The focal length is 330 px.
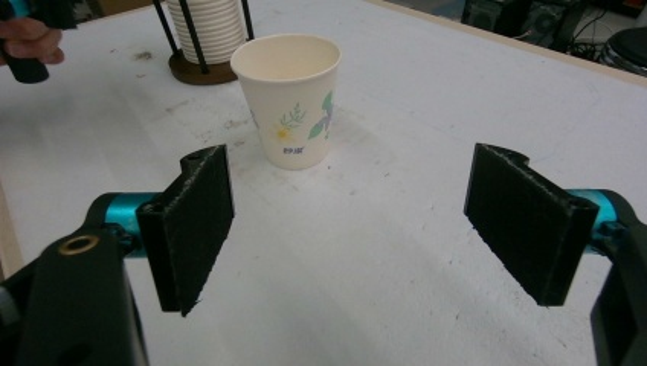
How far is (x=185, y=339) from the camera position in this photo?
17.2cm

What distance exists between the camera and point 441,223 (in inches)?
8.61

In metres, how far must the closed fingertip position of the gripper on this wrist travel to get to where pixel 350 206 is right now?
0.120

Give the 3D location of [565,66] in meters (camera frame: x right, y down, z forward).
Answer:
(0.267, -0.128, 0.363)

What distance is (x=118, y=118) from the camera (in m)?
0.319

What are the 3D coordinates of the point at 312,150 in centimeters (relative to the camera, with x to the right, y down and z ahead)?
(-0.8, -2.4, 24.8)

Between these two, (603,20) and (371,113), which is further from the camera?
(603,20)

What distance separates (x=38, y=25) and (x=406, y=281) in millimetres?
325

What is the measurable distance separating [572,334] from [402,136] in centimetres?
17.6

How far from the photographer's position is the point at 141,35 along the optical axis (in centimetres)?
46.4

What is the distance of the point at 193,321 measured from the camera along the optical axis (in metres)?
0.179

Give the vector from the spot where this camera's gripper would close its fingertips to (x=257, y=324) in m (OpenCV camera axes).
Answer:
(-0.044, 0.069, 0.064)

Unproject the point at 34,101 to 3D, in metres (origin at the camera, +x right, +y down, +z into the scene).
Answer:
(-0.305, -0.086, 0.348)

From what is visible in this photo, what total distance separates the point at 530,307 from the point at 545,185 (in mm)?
135

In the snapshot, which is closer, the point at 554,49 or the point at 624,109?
the point at 624,109

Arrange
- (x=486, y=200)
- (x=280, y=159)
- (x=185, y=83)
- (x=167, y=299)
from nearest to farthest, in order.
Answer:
(x=167, y=299) < (x=486, y=200) < (x=280, y=159) < (x=185, y=83)

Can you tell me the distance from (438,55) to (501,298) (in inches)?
11.80

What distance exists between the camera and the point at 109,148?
0.941ft

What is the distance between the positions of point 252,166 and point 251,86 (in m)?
0.073

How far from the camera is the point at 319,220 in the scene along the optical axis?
0.735 feet

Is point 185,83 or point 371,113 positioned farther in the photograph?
point 185,83

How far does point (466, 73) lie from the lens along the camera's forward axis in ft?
1.174

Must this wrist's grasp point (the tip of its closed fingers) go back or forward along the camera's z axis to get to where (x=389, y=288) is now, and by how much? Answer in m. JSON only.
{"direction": "forward", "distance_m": 0.076}

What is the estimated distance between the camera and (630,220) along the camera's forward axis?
7.2cm

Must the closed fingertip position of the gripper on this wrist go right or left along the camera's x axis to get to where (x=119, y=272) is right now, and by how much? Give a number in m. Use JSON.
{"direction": "left", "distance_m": 0.046}

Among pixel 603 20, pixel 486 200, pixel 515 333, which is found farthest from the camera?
pixel 603 20

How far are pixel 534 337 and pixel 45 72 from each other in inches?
15.67
